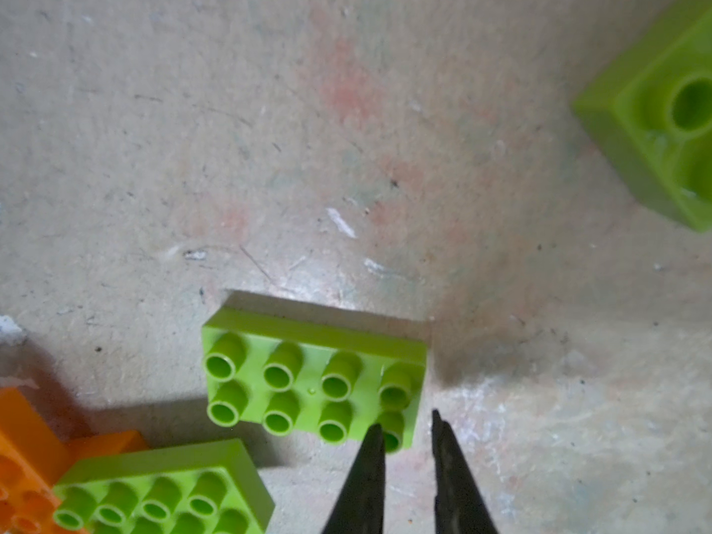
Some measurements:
Q: Determine whether the lime green brick @ (294, 375) is within 1.9 cm of the end-effector fingertips.
[a] No
[b] Yes
A: [a]
